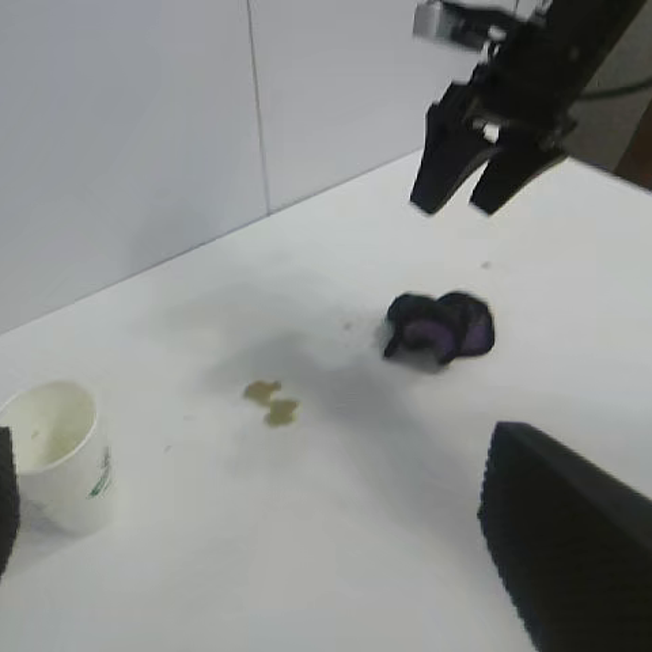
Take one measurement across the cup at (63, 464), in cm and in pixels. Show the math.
True span ≈ 12.8 cm
Edge pixels: (33, 389), (90, 531)
Apparent span = √((90 - 33)² + (531 - 389)²) = 153 px
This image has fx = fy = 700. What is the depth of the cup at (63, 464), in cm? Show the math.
Distance = focal length × true span / apparent span = 700 × 12.8 / 153 = 58.6 cm
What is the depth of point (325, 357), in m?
0.729
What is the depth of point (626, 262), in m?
0.802
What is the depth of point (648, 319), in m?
0.728
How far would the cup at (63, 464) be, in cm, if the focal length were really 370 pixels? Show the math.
Distance = focal length × true span / apparent span = 370 × 12.8 / 153 = 31.0 cm
